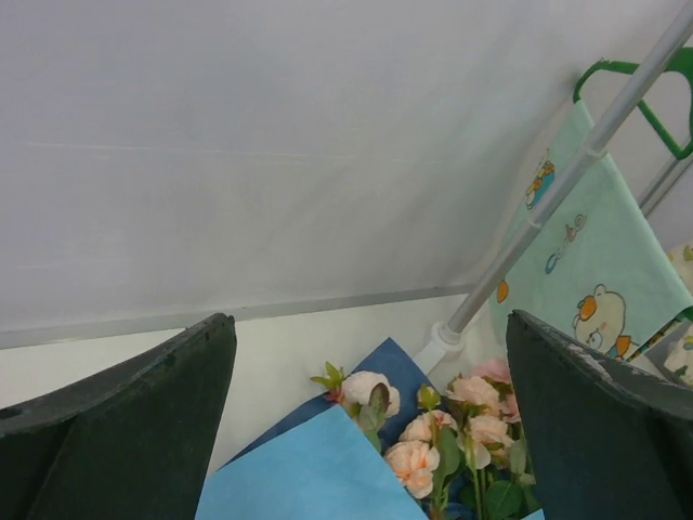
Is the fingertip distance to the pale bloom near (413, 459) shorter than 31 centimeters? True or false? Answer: false
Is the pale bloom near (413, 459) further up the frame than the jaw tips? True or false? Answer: false
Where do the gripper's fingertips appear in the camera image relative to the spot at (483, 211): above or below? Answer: below
